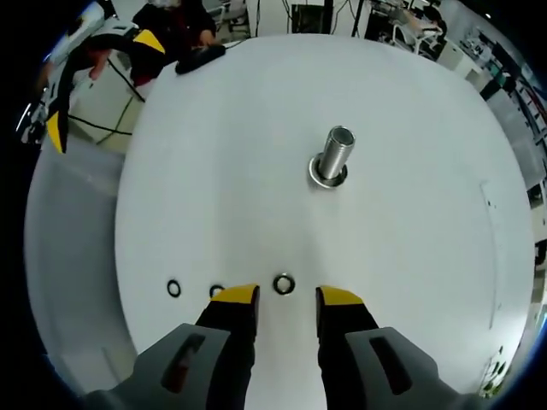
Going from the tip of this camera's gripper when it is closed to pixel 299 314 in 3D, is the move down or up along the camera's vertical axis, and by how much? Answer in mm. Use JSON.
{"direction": "down", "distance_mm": 30}

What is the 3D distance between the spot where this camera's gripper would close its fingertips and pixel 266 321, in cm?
4.2

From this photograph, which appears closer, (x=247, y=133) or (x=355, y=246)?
(x=355, y=246)

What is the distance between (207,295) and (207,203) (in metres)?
0.09

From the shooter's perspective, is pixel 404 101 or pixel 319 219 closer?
pixel 319 219

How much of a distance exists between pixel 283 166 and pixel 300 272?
10.1 cm

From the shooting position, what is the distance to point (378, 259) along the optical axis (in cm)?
14.8

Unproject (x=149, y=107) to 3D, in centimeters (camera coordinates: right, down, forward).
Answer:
(-23.4, -18.4, 22.4)

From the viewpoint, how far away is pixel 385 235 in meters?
0.15

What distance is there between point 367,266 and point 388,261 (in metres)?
0.02

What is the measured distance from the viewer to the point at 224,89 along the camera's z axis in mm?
217

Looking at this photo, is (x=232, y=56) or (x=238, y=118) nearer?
(x=238, y=118)

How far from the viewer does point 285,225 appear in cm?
16.0

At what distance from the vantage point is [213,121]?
19.8 centimetres

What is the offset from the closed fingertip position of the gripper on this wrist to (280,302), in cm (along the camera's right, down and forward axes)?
(-0.4, 1.9, 1.6)

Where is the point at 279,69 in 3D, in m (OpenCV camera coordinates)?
(-0.001, -0.222, 0.225)

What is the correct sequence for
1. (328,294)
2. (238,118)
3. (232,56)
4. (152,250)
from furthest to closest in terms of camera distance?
1. (232,56)
2. (238,118)
3. (152,250)
4. (328,294)

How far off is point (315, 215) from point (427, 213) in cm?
13.6

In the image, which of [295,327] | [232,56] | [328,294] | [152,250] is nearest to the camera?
[328,294]

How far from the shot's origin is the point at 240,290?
0.313ft

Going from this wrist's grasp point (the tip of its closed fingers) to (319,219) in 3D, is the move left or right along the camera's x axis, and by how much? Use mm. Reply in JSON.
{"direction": "right", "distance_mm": 31}

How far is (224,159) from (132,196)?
13.7cm

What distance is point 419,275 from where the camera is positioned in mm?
139

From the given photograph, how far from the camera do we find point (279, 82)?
21.5cm

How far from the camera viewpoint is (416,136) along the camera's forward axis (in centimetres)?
18.5

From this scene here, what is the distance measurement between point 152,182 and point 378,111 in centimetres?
30.7

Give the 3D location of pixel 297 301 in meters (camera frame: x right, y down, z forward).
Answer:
(0.015, 0.079, 0.142)
